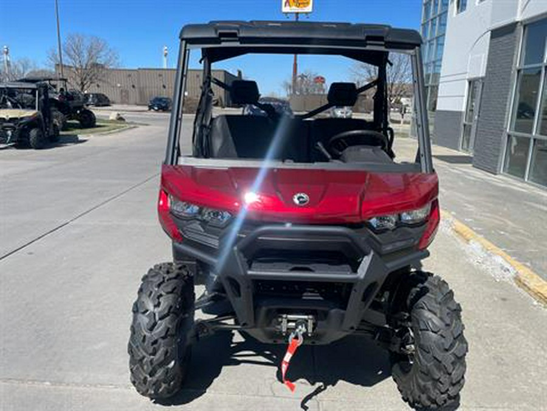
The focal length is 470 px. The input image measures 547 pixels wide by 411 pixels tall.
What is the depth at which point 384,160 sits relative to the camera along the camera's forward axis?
3.13 m

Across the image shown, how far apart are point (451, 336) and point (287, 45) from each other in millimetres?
1943

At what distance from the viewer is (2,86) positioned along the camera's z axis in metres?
15.0

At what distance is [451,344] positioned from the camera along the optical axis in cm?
243

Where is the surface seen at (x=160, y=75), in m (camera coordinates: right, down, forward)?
(-14.92, -17.22, 61.59)

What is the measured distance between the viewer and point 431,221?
2547 millimetres

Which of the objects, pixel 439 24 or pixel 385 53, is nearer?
pixel 385 53

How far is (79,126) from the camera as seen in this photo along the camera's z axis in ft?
75.8

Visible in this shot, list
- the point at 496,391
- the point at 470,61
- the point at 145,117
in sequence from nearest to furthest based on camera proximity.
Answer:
the point at 496,391, the point at 470,61, the point at 145,117

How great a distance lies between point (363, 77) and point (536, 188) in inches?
190

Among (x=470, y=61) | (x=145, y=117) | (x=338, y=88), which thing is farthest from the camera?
(x=145, y=117)

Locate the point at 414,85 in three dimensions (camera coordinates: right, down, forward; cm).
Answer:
(91, -77, 299)

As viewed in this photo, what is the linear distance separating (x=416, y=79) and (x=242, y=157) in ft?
4.48

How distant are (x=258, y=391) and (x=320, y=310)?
32.5 inches

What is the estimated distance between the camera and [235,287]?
2.36 meters

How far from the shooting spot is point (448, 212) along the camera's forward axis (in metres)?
7.03

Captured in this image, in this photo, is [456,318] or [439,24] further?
[439,24]

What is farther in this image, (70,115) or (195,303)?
(70,115)

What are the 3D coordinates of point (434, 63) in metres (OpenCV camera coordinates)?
(6.66, -5.87, 19.20)

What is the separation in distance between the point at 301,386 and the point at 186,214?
4.43 feet

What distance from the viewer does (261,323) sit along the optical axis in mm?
2449

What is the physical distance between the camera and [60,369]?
2.99 metres

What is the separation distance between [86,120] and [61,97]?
1.91 m
